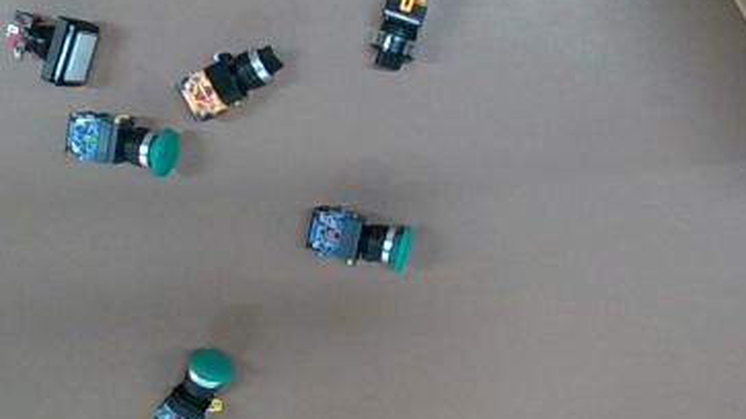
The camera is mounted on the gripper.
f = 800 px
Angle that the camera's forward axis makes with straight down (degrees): 12 degrees
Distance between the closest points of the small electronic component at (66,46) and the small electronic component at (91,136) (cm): 2 centimeters
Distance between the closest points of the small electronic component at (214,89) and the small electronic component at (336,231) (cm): 10 centimeters
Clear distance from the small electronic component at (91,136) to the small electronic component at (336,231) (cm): 11 centimeters
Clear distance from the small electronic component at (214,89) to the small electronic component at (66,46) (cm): 7 centimeters
